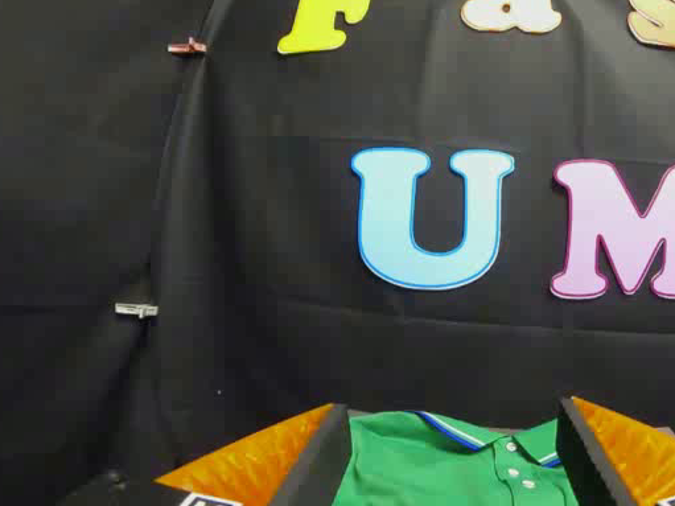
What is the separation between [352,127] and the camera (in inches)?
35.87

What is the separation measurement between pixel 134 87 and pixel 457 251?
0.87 metres

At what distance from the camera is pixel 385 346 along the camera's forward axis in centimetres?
88.2

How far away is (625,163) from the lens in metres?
0.73

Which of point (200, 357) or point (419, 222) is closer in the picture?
point (419, 222)

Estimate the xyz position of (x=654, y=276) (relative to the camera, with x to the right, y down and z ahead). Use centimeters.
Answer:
(63.1, 6.7, 70.5)

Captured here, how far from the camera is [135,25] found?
83.7cm

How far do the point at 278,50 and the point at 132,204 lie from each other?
0.55m

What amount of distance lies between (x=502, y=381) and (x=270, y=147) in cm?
77.6

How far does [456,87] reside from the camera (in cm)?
84.5

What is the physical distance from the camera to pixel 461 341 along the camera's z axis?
83.4 cm

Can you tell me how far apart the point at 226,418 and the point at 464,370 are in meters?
0.61

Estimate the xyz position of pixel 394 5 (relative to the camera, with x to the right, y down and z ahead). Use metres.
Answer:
(0.098, -0.687, 0.893)

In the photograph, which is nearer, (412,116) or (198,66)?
(412,116)

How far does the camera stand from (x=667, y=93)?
68.6cm

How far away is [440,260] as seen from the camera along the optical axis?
2.784ft

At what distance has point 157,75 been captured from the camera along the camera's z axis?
0.94 metres

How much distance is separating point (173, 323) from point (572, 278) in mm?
904

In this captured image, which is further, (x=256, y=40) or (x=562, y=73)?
(x=256, y=40)

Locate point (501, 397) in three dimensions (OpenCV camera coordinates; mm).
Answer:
(319, 349, 805)

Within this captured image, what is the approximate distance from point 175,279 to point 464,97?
0.81 meters
